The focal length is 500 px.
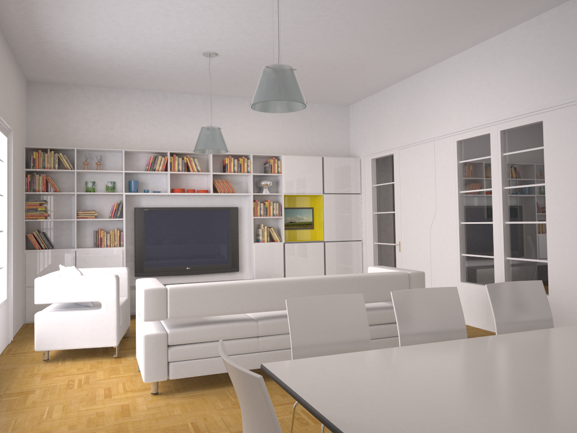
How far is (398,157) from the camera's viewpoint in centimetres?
779

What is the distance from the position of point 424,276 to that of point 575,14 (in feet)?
9.77

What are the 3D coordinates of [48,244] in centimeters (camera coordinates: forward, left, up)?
(714, 343, -56)

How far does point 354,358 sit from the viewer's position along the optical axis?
227cm

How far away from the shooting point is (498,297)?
10.5 feet

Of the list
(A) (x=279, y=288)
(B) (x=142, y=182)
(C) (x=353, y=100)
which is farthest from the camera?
(C) (x=353, y=100)

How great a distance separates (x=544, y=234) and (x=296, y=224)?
14.1ft

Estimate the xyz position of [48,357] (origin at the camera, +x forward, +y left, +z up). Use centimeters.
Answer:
(497, 239, -151)

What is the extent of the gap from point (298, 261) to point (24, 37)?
16.7 feet

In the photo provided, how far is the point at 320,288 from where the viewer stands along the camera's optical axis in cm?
440

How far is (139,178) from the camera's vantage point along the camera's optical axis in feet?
25.8

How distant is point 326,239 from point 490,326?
3.29m

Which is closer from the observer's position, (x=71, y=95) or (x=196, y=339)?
(x=196, y=339)

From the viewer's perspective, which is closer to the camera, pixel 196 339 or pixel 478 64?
pixel 196 339

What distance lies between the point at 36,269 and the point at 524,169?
255 inches

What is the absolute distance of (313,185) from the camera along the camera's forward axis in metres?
8.58

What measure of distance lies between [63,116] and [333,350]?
21.1 ft

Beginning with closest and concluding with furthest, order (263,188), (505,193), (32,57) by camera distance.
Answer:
(505,193) < (32,57) < (263,188)

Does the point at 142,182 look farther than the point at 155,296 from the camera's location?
Yes

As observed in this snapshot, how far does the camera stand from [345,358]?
227 centimetres

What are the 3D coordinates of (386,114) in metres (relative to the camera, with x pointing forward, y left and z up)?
(8.14, -1.59, 1.49)

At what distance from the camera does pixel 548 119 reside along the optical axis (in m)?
5.21

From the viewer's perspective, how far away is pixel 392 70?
7.16 m
